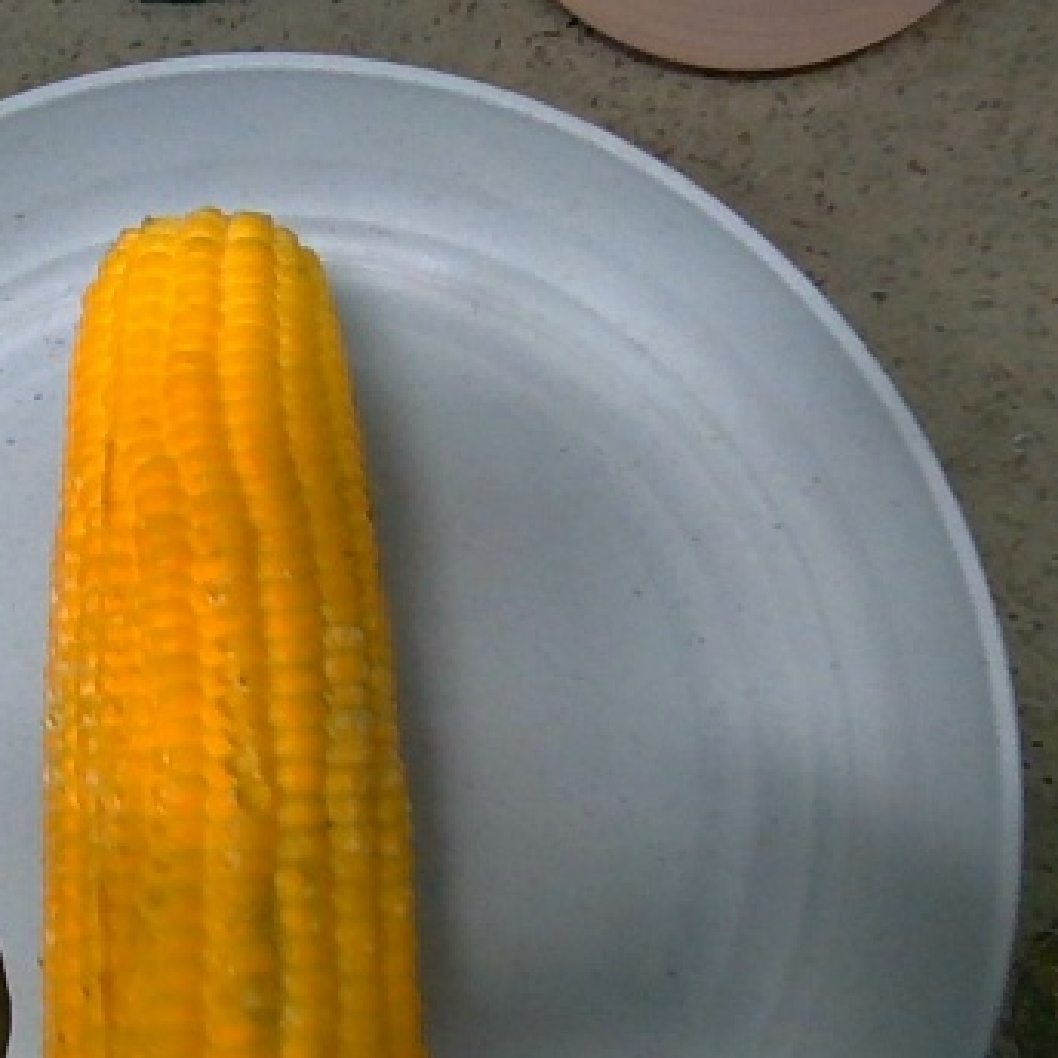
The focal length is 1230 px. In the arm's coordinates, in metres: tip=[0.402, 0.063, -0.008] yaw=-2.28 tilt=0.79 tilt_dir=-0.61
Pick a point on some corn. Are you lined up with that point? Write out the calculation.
Corn: pixel (235, 1007)
Where the gripper would land if it went straight down: (494, 989)
Error right in the image ≈ -0.029 m
Error up in the image ≈ -0.003 m
Image right, in the arm's axes = (cos(yaw), sin(yaw)) = (cos(-2.28), sin(-2.28)) = (-0.651, -0.759)
Image up, in the arm's axes = (-sin(yaw), cos(yaw)) = (0.759, -0.651)
Move = error right × image right + error up × image up = -0.029 × (-0.651, -0.759) + (-0.003) × (0.759, -0.651) = (0.017, 0.024) m
Goal = tip + move = (0.402, 0.063) + (0.017, 0.024) = (0.419, 0.087) m
Distance to move = √(0.017² + 0.024²) = 0.029 m
Lined up (within 0.02 m)? 0.029 ≥ 0.02, so no
